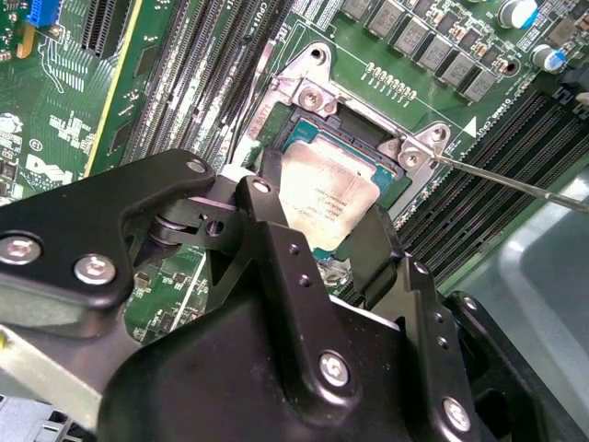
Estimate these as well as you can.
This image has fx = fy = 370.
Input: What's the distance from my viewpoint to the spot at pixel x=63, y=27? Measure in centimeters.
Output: 12.6 centimeters
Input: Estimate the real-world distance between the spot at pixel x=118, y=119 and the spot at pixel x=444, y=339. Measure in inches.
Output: 4.6 inches
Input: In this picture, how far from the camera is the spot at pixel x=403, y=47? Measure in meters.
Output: 0.122 meters
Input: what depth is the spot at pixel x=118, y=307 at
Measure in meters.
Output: 0.063 meters
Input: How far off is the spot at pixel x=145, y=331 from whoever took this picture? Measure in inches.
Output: 8.4 inches
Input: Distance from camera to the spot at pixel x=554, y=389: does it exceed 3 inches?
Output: yes
